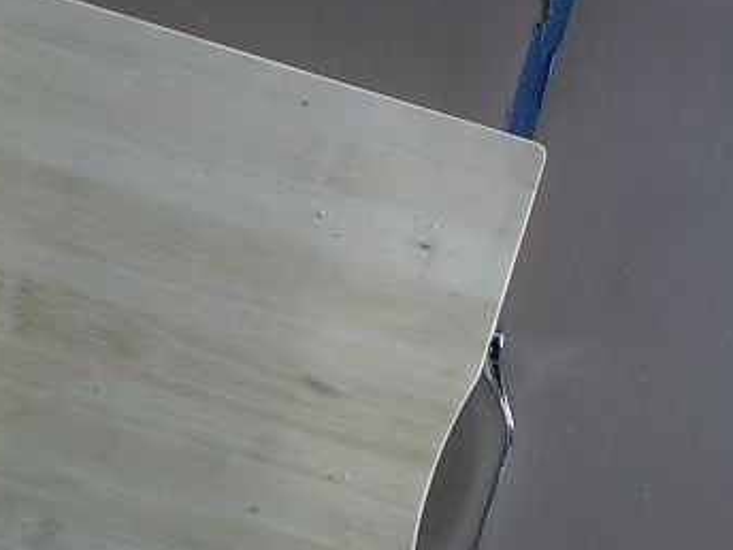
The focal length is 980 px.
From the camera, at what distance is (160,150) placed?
33.2 centimetres

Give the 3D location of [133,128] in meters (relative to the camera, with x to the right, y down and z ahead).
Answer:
(-0.077, -0.049, 0.332)

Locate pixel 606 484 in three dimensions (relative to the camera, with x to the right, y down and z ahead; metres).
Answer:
(0.084, 0.074, 0.344)

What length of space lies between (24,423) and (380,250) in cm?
13.2

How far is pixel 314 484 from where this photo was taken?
1.111 ft

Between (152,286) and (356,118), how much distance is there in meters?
0.088

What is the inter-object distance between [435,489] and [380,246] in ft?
0.289

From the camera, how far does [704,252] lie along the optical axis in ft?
1.094

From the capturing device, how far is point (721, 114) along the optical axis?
1.077 feet

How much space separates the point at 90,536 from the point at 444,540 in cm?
12.0

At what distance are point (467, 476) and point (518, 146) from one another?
116 millimetres

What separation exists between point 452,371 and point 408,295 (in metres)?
0.030

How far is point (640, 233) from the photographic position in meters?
0.334

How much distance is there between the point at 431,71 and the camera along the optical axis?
33.4cm

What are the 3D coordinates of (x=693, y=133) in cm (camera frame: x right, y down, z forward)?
(11.2, -4.9, 33.0)

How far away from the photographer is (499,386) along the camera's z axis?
0.342 m

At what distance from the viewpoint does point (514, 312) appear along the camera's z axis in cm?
34.0

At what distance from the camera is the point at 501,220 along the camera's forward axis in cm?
32.7
